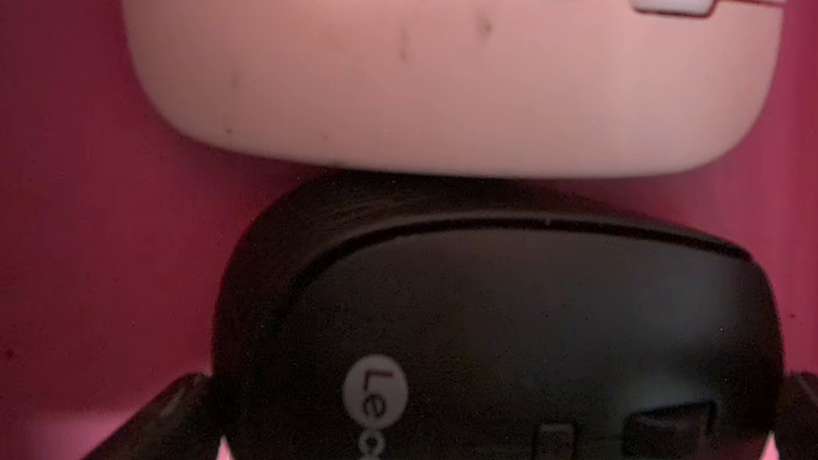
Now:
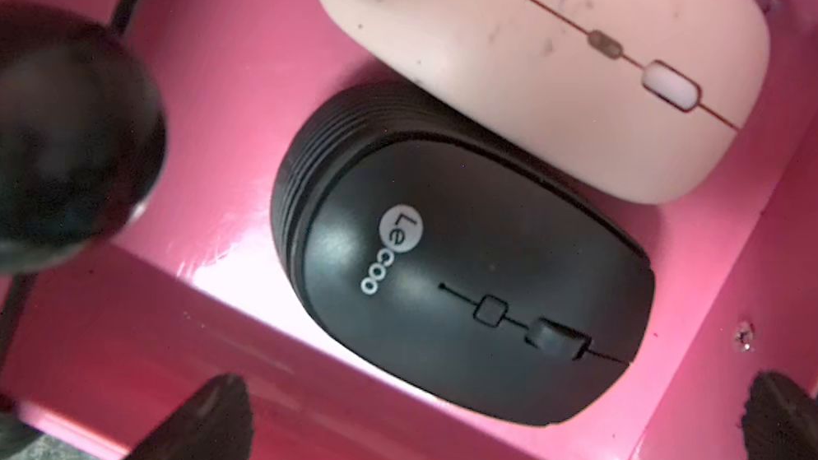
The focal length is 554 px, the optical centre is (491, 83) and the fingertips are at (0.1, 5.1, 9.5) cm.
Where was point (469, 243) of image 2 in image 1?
[479, 365]
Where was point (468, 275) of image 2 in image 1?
[499, 410]
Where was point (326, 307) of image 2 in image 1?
out of view
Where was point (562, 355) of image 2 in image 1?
[686, 443]
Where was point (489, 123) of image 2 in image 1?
[454, 168]
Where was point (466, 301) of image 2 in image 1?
[513, 447]
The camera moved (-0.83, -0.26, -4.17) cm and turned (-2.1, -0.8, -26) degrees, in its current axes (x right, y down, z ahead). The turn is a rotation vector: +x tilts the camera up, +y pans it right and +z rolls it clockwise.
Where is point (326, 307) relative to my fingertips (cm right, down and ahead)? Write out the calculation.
Match in image 1: out of view, so can't triangulate
Estimated depth ≈ 12.9 cm
Right of the camera ≈ -3.9 cm
Down from the camera ≈ 4.8 cm
Offset = (right, down, depth) - fingertips = (-3.9, 4.8, 12.9) - (0.1, 5.1, 9.5) = (-4.0, -0.3, 3.4) cm
Between the fingers? no
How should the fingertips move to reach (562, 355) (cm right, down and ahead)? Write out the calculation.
Match in image 1: (686, 443)
Lens distortion: small
Without the rotation = (686, 443) rotated by (2.1, 0.8, 26) degrees = (520, 465)
Disparity in y = 465 - 355 = 110 px
Pixels from centre = 465 - 83 = 382 px
Depth = (focal length * move down - pixels from centre * move ahead) / disparity = (554 * (-0.26) - 382 * (-4.17)) / 110 = (-144.04 - (-1592.94)) / 110 = 1448.9 / 110 = 13.2 cm
Right of the camera ≈ 1.7 cm
Down from the camera ≈ 6.0 cm
Offset = (right, down, depth) - fingertips = (1.7, 6.0, 13.2) - (0.1, 5.1, 9.5) = (1.6, 0.9, 3.7) cm
Between the fingers? no
